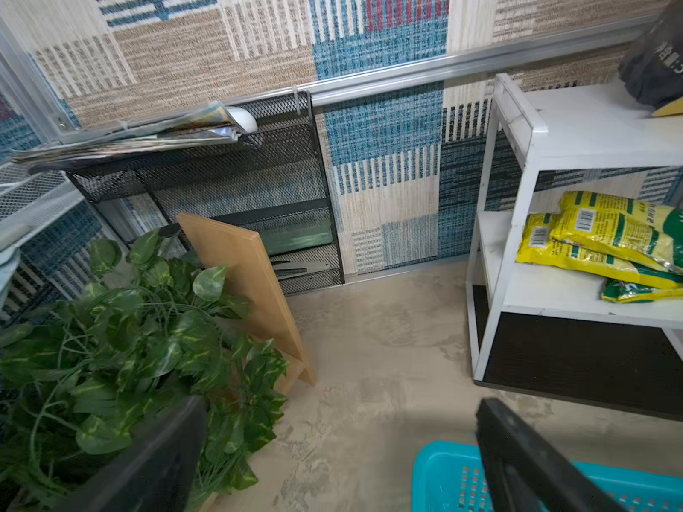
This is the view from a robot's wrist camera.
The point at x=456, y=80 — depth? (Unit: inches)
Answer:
19.0
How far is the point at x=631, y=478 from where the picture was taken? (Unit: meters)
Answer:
0.255
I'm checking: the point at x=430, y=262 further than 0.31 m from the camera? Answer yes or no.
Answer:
yes
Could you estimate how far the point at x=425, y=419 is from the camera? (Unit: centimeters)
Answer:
43.0
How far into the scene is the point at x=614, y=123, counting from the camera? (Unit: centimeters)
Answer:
25.0
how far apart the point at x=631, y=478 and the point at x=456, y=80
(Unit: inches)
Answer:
20.6
